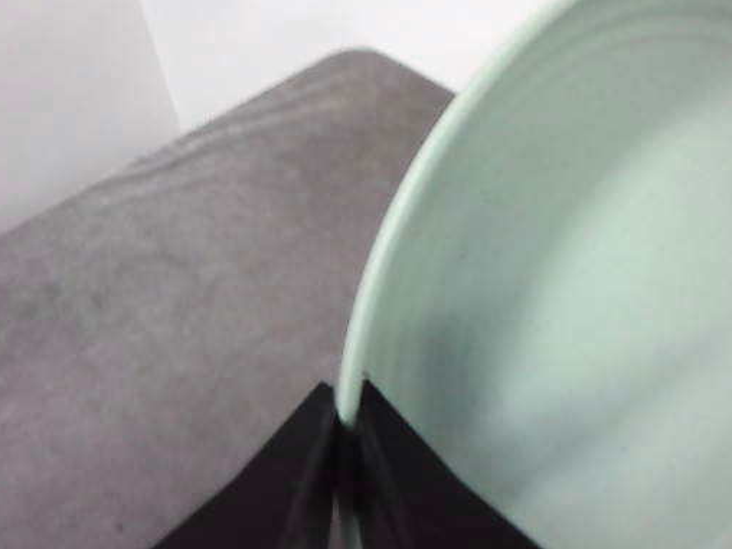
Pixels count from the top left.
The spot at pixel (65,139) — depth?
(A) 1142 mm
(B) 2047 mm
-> A
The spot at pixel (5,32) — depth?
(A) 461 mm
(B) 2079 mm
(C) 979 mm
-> C
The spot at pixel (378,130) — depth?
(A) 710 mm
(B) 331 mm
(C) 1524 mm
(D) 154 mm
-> A
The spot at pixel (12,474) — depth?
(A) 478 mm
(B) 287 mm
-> A
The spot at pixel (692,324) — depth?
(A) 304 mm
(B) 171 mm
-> B
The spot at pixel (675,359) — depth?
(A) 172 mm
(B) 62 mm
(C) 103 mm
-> A
